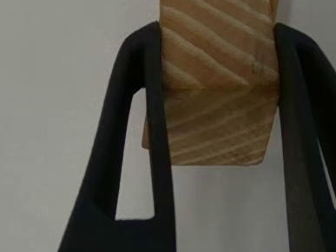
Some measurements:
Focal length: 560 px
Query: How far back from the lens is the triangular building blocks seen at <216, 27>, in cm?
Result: approximately 11.9 cm
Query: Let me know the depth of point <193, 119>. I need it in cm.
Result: approximately 12.4 cm
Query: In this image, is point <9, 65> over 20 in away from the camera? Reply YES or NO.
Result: NO
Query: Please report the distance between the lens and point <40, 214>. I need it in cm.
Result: approximately 20.2 cm
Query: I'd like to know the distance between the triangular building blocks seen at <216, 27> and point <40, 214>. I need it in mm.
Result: approximately 112 mm
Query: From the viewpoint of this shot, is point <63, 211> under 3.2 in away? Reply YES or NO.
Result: NO
